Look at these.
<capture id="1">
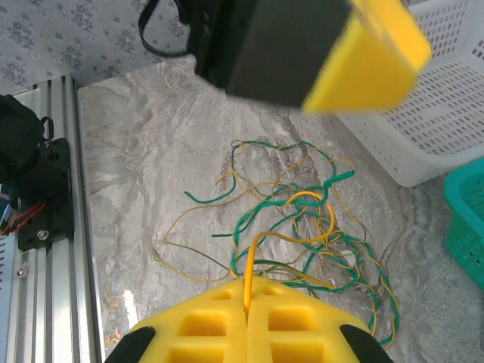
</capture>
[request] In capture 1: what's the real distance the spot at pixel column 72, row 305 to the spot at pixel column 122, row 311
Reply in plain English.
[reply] The segment joining the spot at pixel column 72, row 305 and the spot at pixel column 122, row 311 has a length of 6.1 centimetres.
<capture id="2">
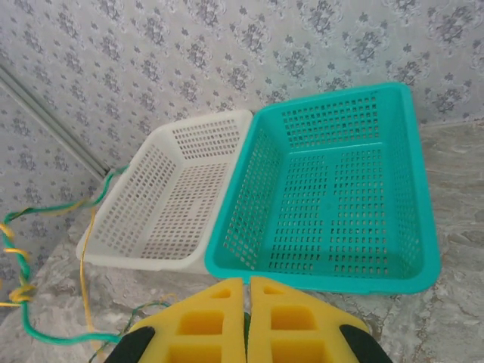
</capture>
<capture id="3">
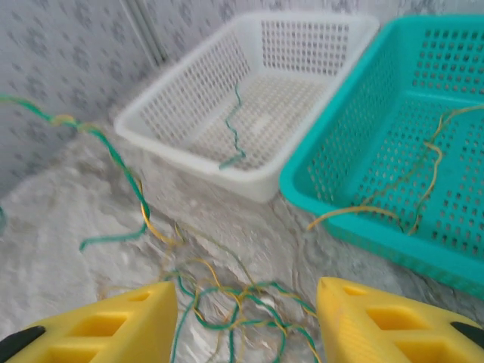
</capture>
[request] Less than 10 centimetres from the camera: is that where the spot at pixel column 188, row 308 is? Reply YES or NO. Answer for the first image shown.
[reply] YES
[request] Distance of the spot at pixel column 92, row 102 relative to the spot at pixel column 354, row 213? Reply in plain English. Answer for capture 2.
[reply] The segment joining the spot at pixel column 354, row 213 and the spot at pixel column 92, row 102 has a length of 64.3 centimetres.
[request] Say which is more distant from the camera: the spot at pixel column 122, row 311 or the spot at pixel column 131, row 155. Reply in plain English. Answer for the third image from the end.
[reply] Out of the spot at pixel column 122, row 311 and the spot at pixel column 131, row 155, the one further from the camera is the spot at pixel column 131, row 155.
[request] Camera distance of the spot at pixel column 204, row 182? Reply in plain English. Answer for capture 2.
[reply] The depth of the spot at pixel column 204, row 182 is 65.0 centimetres.
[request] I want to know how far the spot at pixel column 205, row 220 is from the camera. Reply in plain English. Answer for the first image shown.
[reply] Along the camera's viewing axis, the spot at pixel column 205, row 220 is 39.1 centimetres out.
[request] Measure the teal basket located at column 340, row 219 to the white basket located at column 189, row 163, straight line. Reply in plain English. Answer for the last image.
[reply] The 3D distance between the teal basket located at column 340, row 219 and the white basket located at column 189, row 163 comes to 16.9 centimetres.
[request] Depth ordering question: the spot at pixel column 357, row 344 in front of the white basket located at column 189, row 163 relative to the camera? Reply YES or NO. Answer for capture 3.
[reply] YES
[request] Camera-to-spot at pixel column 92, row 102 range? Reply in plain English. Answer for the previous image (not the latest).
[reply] The photo places the spot at pixel column 92, row 102 at a depth of 71.2 centimetres.
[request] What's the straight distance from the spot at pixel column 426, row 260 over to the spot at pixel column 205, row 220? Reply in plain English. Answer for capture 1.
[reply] The distance of the spot at pixel column 426, row 260 from the spot at pixel column 205, row 220 is about 26.7 centimetres.
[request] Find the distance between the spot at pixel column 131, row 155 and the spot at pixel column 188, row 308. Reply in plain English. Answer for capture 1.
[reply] The spot at pixel column 131, row 155 and the spot at pixel column 188, row 308 are 44.1 centimetres apart.
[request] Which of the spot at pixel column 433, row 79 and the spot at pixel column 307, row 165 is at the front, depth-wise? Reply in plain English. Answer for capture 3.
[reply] Of the spot at pixel column 307, row 165 and the spot at pixel column 433, row 79, the one nearer the lens is the spot at pixel column 307, row 165.
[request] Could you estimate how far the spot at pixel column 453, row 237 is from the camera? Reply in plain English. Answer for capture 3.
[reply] From where the picture was taken, the spot at pixel column 453, row 237 is about 30.3 centimetres away.
